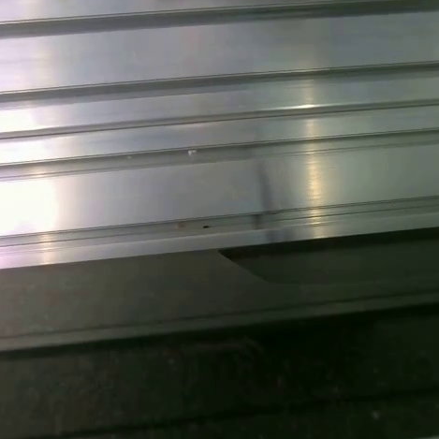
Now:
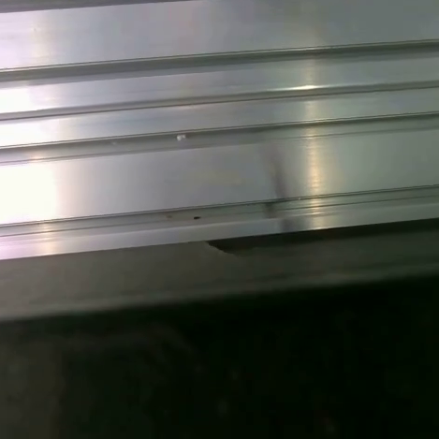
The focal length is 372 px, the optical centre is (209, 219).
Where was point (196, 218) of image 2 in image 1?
[204, 227]
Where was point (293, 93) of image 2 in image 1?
[295, 111]
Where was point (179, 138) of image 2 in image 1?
[189, 153]
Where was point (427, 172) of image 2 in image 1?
[420, 184]
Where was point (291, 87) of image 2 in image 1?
[293, 106]
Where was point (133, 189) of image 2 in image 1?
[146, 200]
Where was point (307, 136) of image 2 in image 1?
[308, 150]
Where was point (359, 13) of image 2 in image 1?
[357, 37]
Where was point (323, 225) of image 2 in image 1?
[323, 233]
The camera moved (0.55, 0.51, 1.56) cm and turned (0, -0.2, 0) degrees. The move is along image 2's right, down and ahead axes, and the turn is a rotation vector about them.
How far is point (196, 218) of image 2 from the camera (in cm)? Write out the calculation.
In image 1: (204, 227)
Lens distortion: small
With the camera's turn undone = (204, 227) rotated by (0, 0.2, 0) degrees = (205, 227)
Parallax in x = 205 − 196 = 9 px, too small to triangulate
Depth by eye ≈ 21.2 cm
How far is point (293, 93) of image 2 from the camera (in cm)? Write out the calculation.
In image 1: (295, 111)
Lens distortion: small
With the camera's turn undone = (295, 111) rotated by (0, 0.2, 0) degrees = (296, 111)
Parallax in y = 111 − 93 = 18 px
Pixels from centre = 111 − 219 = -108 px
Depth = (focal length × move down − pixels from centre × move ahead) ÷ parallax = (372 × 0.51 − (-108) × 1.56) ÷ 18 = (189.72 − (-168.48)) ÷ 18 = 358.2 ÷ 18 = 19.9 cm
